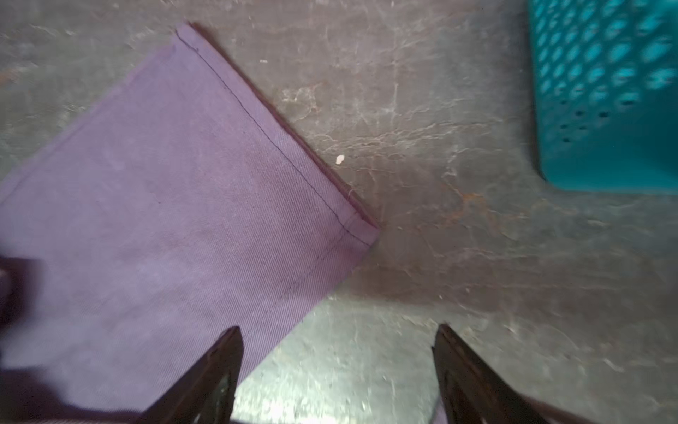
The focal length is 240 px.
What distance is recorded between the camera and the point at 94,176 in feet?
0.604

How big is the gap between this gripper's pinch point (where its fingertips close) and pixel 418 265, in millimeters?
91

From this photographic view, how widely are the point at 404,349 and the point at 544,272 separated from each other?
106 mm

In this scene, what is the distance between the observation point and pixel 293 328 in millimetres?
161

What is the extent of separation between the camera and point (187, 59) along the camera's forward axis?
19.7 centimetres

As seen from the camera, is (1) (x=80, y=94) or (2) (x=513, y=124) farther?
(1) (x=80, y=94)

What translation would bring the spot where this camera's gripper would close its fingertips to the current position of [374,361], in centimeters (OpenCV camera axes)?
(2.5, 4.3, 6.0)

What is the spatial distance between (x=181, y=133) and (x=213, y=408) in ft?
0.585

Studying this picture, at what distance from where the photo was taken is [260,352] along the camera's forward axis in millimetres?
160

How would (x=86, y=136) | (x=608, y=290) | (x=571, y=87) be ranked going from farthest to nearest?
(x=86, y=136)
(x=608, y=290)
(x=571, y=87)

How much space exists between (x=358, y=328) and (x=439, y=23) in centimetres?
22.6

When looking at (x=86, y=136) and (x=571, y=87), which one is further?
(x=86, y=136)

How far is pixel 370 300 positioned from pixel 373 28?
198 millimetres

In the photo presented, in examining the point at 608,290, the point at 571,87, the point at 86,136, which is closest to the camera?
the point at 571,87

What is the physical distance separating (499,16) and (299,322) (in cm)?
26.7

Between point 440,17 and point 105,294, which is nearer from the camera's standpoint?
point 105,294

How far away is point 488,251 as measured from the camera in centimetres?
16.3

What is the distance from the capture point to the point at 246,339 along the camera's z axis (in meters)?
0.161

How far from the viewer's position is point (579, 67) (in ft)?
0.420

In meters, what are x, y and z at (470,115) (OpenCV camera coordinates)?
(0.102, -0.065, 0.179)

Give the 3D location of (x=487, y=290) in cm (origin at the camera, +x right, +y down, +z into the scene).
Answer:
(10.3, 5.2, 15.9)

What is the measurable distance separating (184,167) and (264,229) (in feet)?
0.258

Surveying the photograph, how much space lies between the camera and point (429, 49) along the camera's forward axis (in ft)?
0.618

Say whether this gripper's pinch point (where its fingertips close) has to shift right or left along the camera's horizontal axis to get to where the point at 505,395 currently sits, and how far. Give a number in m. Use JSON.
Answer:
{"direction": "right", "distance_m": 0.044}

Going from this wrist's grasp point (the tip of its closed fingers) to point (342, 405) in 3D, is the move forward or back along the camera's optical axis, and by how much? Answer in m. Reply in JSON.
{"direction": "forward", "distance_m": 0.057}

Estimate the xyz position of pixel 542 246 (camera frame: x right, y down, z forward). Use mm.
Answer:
(142, 25, 162)

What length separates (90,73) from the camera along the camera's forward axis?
0.199 meters
